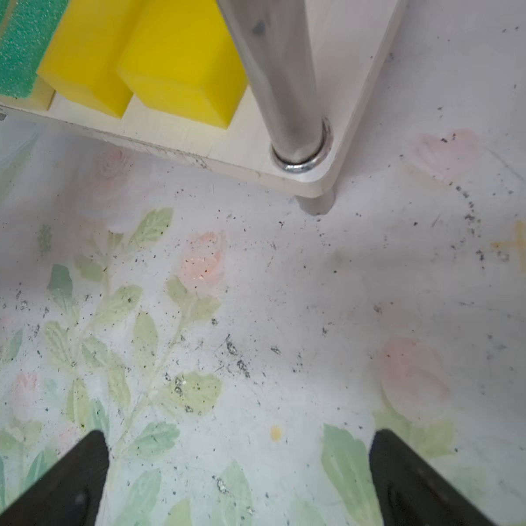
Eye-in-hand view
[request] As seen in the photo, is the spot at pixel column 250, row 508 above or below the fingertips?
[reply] below
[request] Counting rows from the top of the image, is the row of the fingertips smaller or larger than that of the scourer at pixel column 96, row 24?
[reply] larger
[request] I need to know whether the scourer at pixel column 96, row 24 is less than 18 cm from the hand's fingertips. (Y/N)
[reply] N
